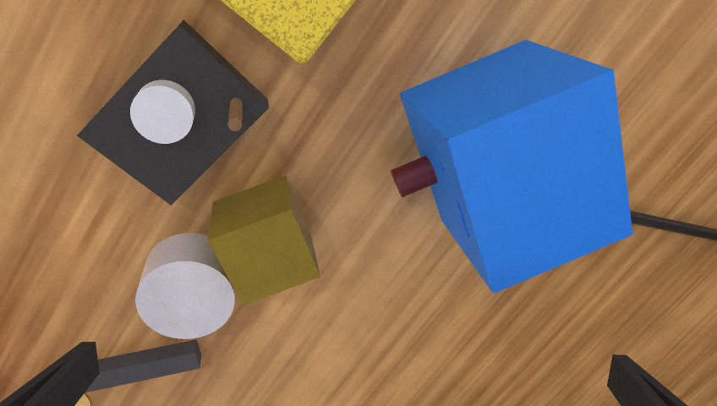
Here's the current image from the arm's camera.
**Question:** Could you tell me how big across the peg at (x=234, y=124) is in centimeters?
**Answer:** ~0.5 centimetres

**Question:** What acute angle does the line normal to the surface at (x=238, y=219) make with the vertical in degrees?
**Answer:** ~90 deg

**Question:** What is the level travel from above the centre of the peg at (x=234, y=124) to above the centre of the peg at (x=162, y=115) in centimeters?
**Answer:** ~2.9 centimetres

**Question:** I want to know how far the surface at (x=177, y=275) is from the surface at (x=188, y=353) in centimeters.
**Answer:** ~6.2 centimetres

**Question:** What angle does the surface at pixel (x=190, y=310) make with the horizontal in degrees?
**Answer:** ~0 deg

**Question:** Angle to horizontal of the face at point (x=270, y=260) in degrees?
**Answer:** ~0 deg

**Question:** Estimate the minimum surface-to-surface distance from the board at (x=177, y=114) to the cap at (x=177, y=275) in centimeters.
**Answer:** ~2.2 centimetres

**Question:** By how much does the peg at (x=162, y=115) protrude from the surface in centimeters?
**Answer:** ~1.0 centimetres

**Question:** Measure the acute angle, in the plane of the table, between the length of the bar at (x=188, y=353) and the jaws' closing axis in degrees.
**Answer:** ~7 deg

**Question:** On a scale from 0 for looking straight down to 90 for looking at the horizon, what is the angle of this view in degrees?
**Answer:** ~28 deg

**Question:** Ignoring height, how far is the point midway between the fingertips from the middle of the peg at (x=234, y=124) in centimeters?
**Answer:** ~2.7 centimetres

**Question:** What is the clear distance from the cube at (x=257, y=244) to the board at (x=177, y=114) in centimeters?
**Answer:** ~1.6 centimetres

